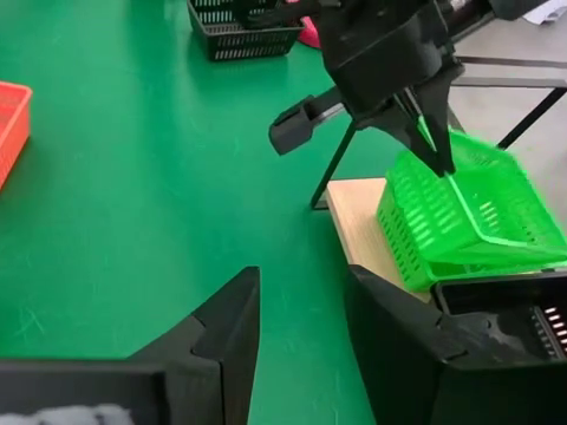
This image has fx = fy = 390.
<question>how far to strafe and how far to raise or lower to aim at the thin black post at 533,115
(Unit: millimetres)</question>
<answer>Right: 258 mm, then up: 17 mm</answer>
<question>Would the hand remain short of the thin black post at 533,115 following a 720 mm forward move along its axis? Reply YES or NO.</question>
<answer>NO</answer>
